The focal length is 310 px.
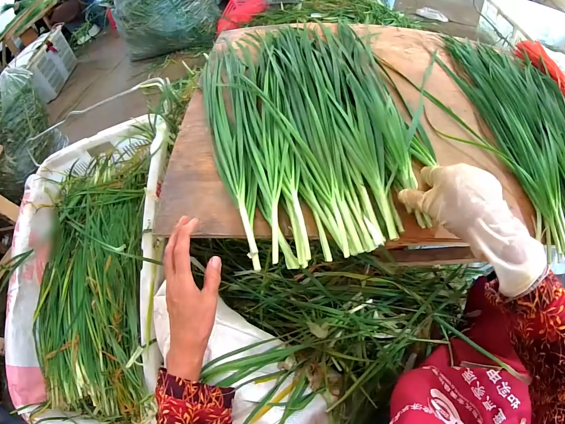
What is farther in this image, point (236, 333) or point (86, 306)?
point (86, 306)

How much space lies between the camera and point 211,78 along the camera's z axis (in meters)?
0.483

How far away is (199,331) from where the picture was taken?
0.297m

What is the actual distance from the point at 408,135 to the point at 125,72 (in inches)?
64.52

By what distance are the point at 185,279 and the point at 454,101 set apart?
1.501 feet

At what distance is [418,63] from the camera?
45.7cm

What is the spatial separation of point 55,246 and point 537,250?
100.4 centimetres

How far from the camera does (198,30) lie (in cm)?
126.5

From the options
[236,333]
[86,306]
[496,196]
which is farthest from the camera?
[86,306]

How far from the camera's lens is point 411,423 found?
0.187 metres

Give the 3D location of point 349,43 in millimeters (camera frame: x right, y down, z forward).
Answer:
(108, -305, 476)

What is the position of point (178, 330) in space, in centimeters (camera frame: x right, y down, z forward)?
(-11.5, 12.3, 29.6)

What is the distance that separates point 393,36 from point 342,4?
551 millimetres

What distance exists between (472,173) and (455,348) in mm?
277

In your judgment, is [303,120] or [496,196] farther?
[303,120]

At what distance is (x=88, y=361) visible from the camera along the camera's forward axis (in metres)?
0.469

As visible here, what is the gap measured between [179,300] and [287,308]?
0.219m

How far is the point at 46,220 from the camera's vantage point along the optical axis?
69.8 cm

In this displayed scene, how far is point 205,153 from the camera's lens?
419mm

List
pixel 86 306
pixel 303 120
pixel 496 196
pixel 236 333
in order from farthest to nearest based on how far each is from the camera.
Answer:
pixel 86 306
pixel 303 120
pixel 236 333
pixel 496 196

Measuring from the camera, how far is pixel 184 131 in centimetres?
44.7

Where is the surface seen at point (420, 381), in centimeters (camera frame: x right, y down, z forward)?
(14.4, 17.9, 26.3)

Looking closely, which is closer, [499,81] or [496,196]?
[496,196]
